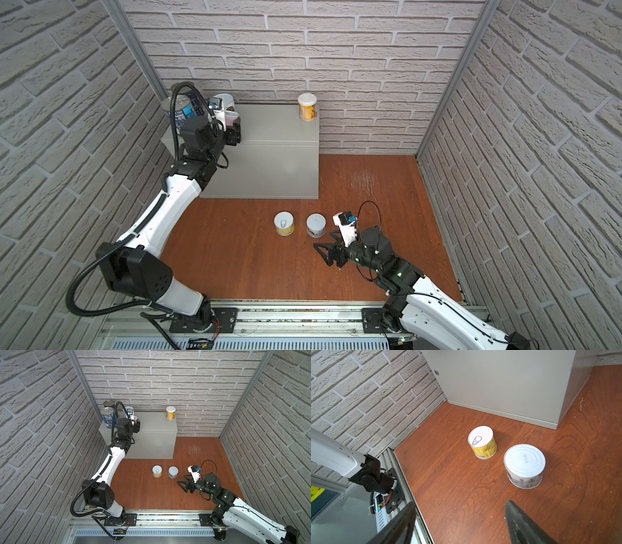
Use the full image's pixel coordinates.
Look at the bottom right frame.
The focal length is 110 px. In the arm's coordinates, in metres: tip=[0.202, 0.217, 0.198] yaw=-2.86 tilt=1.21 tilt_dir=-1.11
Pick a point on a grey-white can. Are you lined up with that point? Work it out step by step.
Grey-white can: at (524, 466)
Going straight down, the gripper lands at: (498, 528)
Offset right in the picture ≈ 0.082 m
Offset up in the picture ≈ 0.090 m
Picture right, in the arm's axes = (cos(yaw), sin(yaw)) = (cos(-2.86), sin(-2.86)) = (-0.961, -0.278)
Picture up, in the arm's axes = (-sin(yaw), cos(yaw)) = (0.278, -0.961)
Move = offset right · picture right + offset up · picture up = 0.082 · (-0.961, -0.278) + 0.090 · (0.278, -0.961) = (-0.054, -0.109) m
New position = tip + move = (0.202, 0.217) + (-0.054, -0.109) = (0.148, 0.108) m
Length of the move = √((-0.054)² + (-0.109)²) = 0.122 m
Lined up (within 0.02 m)? 0.122 ≥ 0.02, so no
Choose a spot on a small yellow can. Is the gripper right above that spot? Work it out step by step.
Small yellow can: at (482, 444)
Going straight down, the gripper lands at: (498, 528)
Offset right in the picture ≈ 0.006 m (measured parallel to the ground, though from here the point appears left of the landing spot)
Offset up in the picture ≈ 0.174 m
Picture right, in the arm's axes = (cos(yaw), sin(yaw)) = (cos(-2.86), sin(-2.86)) = (-0.961, -0.278)
Picture up, in the arm's axes = (-sin(yaw), cos(yaw)) = (0.278, -0.961)
Move = offset right · picture right + offset up · picture up = 0.006 · (-0.961, -0.278) + 0.174 · (0.278, -0.961) = (0.043, -0.169) m
New position = tip + move = (0.202, 0.217) + (0.043, -0.169) = (0.245, 0.048) m
Length of the move = √(0.043² + (-0.169)²) = 0.174 m
Lined up (within 0.02 m)? 0.174 ≥ 0.02, so no
